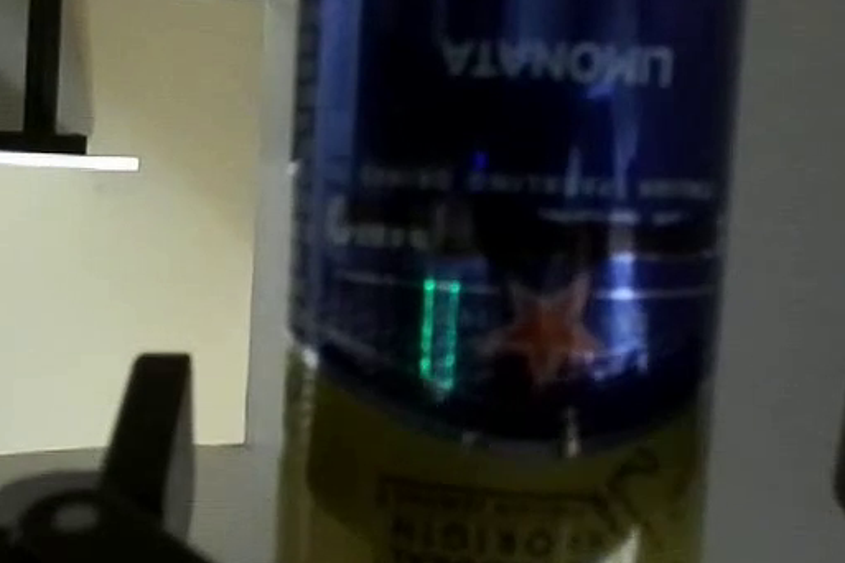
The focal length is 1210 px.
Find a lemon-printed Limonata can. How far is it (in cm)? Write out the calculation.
Location: (518, 147)
Edge pixels: (292, 155), (728, 178)
Span in pixels = sqrt((728 - 292)^2 + (178 - 155)^2) = 437 px
Actual span ≈ 5.3 cm
Distance from the camera = focal length * actual span / span in pixels = 1210 * 5.3 / 437 = 14.7 cm
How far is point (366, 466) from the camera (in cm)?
14.4
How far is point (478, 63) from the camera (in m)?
0.136
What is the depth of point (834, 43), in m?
0.208
